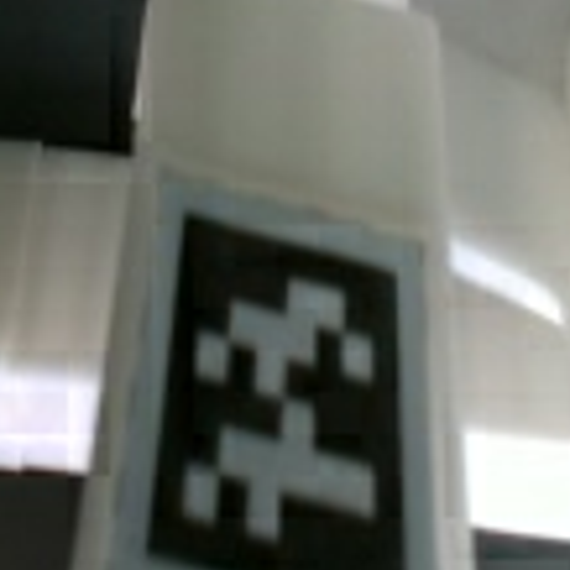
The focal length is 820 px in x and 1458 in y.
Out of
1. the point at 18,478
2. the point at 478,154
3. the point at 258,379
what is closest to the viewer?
the point at 258,379

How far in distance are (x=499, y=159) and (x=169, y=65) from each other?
82 millimetres

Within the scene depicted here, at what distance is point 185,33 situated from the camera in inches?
3.09

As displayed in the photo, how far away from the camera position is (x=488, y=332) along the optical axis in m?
0.153

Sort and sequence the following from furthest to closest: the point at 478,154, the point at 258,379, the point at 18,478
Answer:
1. the point at 18,478
2. the point at 478,154
3. the point at 258,379

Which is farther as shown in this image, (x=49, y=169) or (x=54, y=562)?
(x=54, y=562)

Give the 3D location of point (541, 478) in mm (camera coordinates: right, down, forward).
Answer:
(46, 19, 154)

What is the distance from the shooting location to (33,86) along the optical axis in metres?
0.153

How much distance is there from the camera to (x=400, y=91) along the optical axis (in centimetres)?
8.0

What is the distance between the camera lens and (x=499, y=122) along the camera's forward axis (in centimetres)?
14.6

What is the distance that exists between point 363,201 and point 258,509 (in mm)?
20

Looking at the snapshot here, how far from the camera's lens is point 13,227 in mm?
153

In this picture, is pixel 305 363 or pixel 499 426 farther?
pixel 499 426

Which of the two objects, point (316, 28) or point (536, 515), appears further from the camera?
point (536, 515)

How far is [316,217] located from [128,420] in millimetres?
20

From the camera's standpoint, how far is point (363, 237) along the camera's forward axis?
7.2cm

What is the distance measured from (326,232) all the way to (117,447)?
21mm

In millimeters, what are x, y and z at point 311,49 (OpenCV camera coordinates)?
(3, -13, 81)

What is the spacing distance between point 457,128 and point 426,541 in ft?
0.285

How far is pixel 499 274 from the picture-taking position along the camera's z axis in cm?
13.7

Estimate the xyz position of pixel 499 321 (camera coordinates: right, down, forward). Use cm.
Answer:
(3.9, 0.4, 15.4)

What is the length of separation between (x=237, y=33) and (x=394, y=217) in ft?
0.061

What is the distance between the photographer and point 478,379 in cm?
15.1
